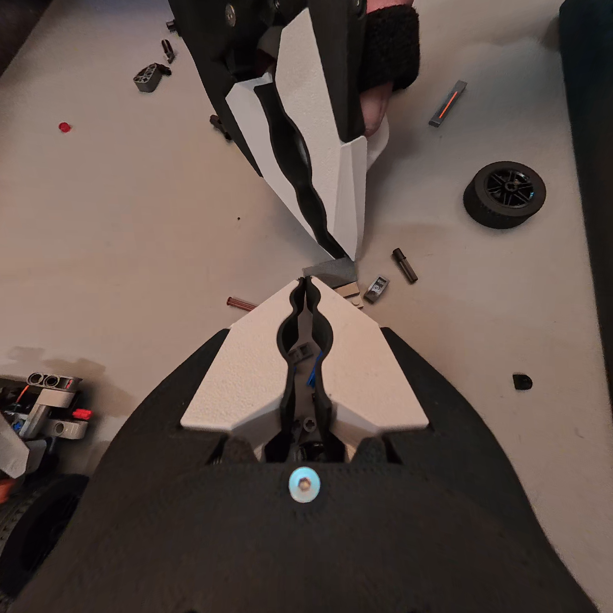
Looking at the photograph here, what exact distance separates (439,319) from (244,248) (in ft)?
0.44

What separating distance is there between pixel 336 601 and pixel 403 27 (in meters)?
0.16

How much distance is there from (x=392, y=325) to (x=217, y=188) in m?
0.16

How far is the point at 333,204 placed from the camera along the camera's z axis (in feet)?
0.41

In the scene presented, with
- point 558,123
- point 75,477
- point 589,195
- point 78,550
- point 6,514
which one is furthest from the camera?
point 558,123

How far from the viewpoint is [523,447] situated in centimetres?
13.4

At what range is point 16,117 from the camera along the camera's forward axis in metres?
0.23

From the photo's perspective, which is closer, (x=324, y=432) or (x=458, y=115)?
(x=324, y=432)

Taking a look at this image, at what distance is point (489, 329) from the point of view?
5.98 inches

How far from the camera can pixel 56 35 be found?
26.0 centimetres

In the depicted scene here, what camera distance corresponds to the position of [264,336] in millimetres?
91

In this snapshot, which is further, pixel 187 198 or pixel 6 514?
pixel 187 198

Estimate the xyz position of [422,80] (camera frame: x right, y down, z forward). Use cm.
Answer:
(9.5, -18.5, 21.1)

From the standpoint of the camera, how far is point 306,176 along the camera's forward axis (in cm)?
13.8

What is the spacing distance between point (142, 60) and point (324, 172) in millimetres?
264

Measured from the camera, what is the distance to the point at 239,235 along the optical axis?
181 millimetres

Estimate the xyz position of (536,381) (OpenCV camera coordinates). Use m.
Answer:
(0.127, 0.041, 0.142)
